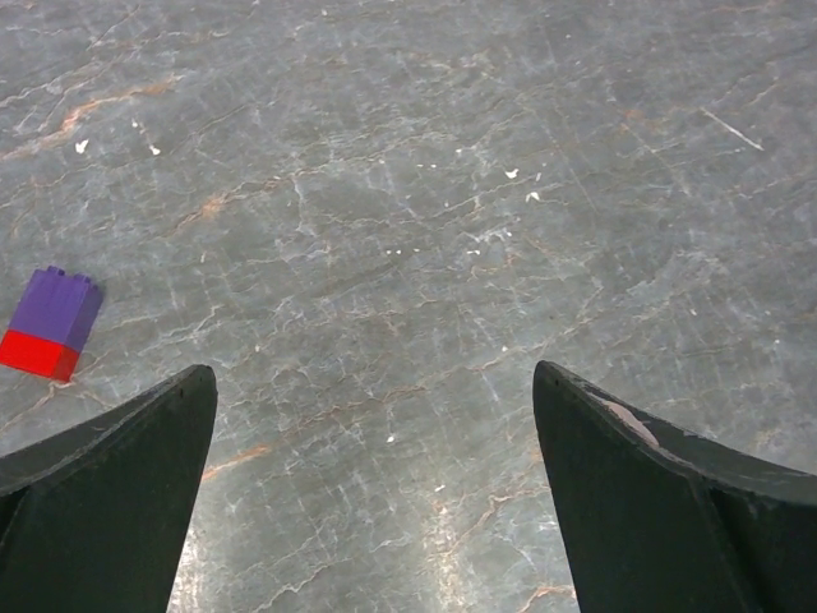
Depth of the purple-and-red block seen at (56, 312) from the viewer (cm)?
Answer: Its depth is about 31.4cm.
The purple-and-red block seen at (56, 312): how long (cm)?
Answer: It measures roughly 5.8cm.
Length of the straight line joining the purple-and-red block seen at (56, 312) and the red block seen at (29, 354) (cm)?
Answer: Around 2.7cm, point to point.
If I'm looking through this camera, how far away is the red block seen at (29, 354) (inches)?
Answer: The red block seen at (29, 354) sits about 12.0in away.
